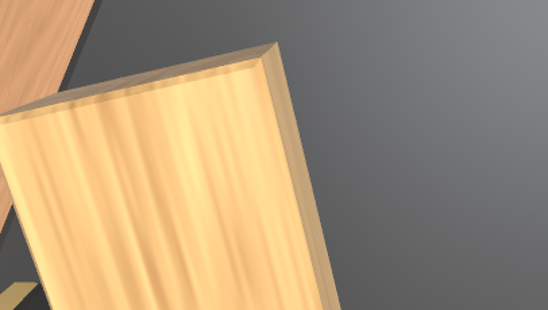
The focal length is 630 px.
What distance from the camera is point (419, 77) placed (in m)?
0.11

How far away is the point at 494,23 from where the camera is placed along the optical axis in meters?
0.11

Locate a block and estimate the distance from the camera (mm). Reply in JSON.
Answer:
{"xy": [189, 270], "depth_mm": 95}

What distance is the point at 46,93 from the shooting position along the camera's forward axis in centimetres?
91.6

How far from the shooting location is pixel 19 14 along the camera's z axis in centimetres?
89.0

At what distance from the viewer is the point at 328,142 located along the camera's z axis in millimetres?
115

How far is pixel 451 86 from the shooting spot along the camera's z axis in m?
0.11

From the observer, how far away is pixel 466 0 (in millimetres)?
106

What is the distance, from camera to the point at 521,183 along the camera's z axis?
0.11 m
